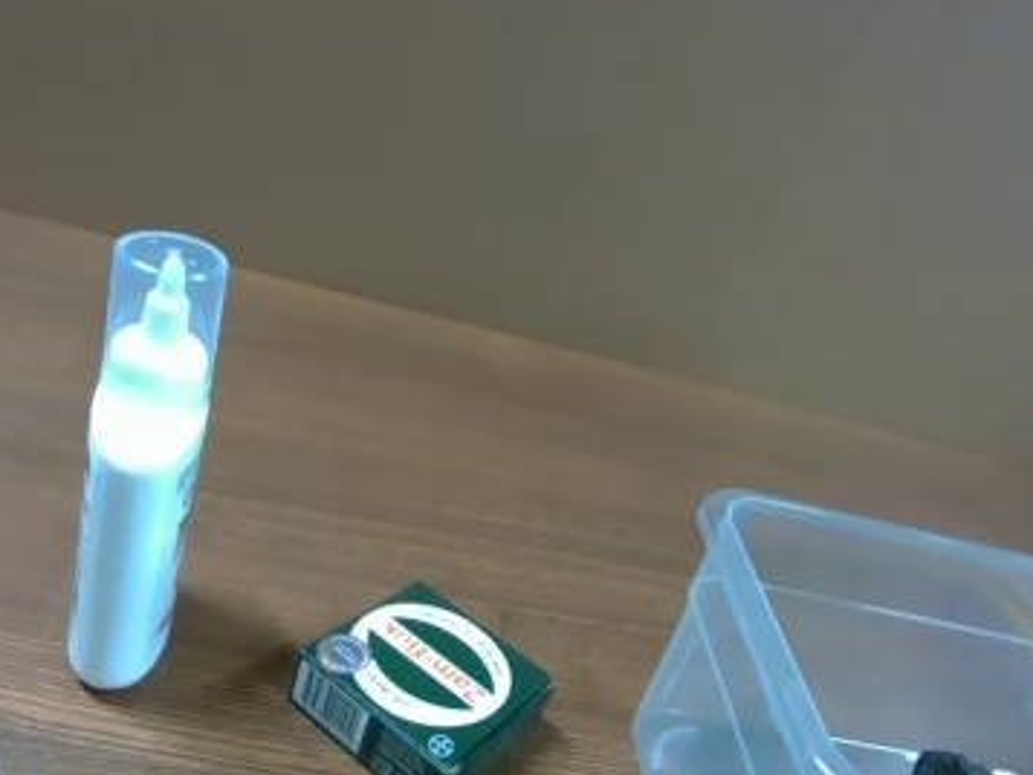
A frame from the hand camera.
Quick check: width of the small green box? Around 0.07m.
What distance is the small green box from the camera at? Around 0.30m.
